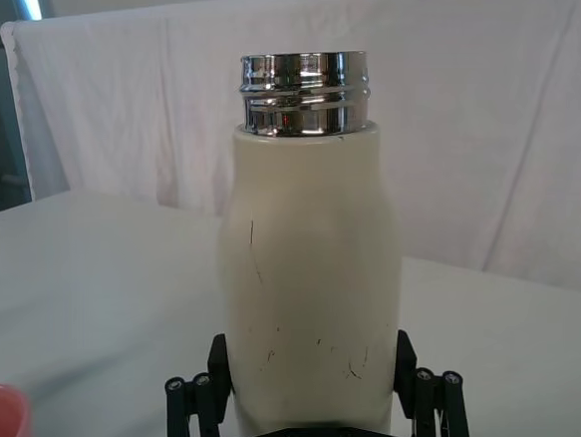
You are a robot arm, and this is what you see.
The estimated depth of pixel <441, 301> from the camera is 38.7 centimeters.
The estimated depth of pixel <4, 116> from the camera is 102.1 centimeters.
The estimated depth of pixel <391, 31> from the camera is 44.5 centimeters.
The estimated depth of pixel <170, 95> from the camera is 63.8 centimeters.
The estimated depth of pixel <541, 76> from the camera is 38.8 centimeters.
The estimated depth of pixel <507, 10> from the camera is 38.5 centimeters.
